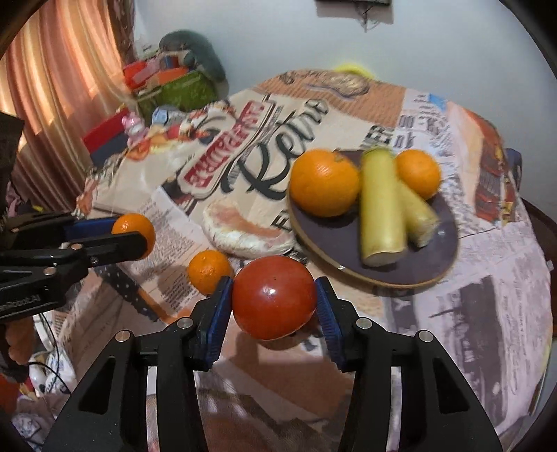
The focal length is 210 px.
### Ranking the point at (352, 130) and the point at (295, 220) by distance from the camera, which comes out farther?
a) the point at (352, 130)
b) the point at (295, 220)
a) the point at (352, 130)

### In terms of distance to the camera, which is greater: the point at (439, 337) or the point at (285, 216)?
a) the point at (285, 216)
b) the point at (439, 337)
a) the point at (285, 216)

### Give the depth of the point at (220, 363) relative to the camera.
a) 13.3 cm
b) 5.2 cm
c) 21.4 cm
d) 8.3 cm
a) 13.3 cm

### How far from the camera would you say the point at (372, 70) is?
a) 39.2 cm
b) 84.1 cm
b) 84.1 cm

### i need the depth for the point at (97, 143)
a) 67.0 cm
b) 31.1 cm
a) 67.0 cm

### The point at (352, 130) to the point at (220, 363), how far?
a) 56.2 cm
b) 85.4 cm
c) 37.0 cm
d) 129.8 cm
c) 37.0 cm

